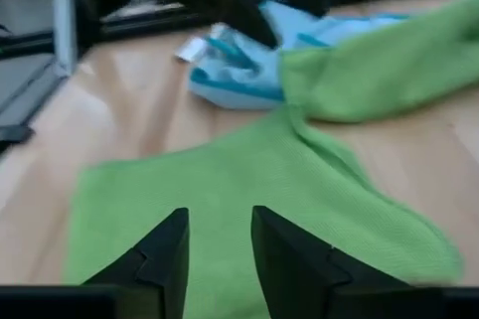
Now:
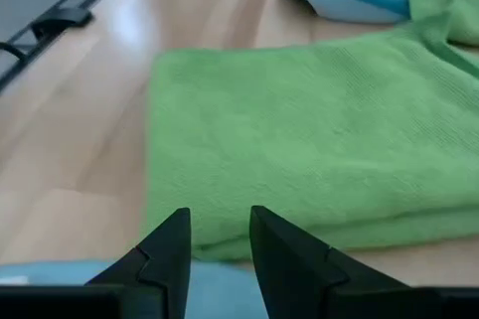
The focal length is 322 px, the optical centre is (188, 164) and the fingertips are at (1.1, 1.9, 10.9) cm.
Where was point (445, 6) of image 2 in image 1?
[309, 92]
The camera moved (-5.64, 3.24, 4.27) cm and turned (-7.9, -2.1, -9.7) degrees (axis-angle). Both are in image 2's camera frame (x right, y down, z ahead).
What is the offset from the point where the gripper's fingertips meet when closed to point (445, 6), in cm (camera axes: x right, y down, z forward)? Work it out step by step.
Match in image 1: (309, 92)
Lens distortion: small
Corrected for the turn = (309, 92) rotated by (7.9, 2.1, 9.7) degrees = (342, 66)
Parallax in x = 342 - 445 = -103 px
Pixels from centre = 342 - 188 = 154 px
Depth = (focal length · move right - pixels from centre · move ahead) / parallax = (322 · (-5.64) - 154 · 4.27) / (-103) = (-1816.08 - 657.58) / (-103) = -2473.66 / (-103) = 24.0 cm
Right of the camera ≈ 19.4 cm
Down from the camera ≈ -12.0 cm
Offset = (right, down, depth) - fingertips = (19.4, -12.0, 24.0) - (1.1, 1.9, 10.9) = (18.3, -13.9, 13.1) cm
Between the fingers? no
